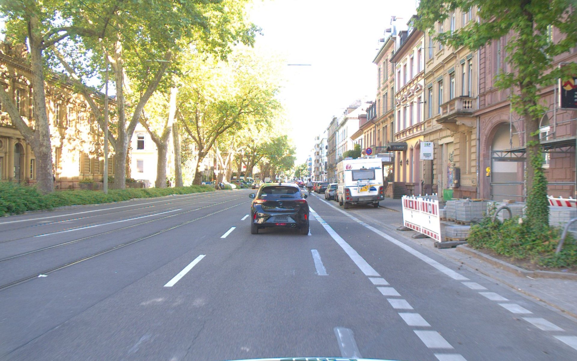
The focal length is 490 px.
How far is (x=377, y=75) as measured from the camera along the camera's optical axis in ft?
182

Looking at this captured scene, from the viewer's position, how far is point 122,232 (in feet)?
46.8

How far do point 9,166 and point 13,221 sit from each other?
24.0m

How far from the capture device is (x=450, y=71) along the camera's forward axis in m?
28.8

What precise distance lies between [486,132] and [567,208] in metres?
12.5

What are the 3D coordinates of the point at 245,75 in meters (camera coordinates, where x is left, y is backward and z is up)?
(6.17, -62.48, 12.46)

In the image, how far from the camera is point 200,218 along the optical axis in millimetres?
19674

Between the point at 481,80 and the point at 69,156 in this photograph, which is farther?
the point at 69,156

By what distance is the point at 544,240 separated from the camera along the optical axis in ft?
30.2

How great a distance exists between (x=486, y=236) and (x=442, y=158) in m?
22.0

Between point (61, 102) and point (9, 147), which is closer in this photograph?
point (9, 147)

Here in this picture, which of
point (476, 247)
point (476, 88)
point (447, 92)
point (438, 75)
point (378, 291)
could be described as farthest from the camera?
point (438, 75)

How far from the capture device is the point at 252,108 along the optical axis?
57188mm

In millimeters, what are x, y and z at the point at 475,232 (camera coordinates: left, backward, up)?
(-4097, -10886, -1176)

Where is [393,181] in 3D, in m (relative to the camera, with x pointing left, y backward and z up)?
(-8.43, -40.91, -0.29)

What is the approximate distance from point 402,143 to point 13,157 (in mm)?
31624

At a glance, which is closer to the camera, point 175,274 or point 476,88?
point 175,274

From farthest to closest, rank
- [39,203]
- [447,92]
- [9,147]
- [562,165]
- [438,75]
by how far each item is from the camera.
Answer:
[9,147] → [438,75] → [447,92] → [39,203] → [562,165]

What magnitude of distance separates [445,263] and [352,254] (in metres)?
1.89

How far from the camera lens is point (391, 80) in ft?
154

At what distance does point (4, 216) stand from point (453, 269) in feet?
61.0

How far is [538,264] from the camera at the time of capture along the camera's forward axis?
8563 millimetres

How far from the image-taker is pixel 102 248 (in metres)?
11.0
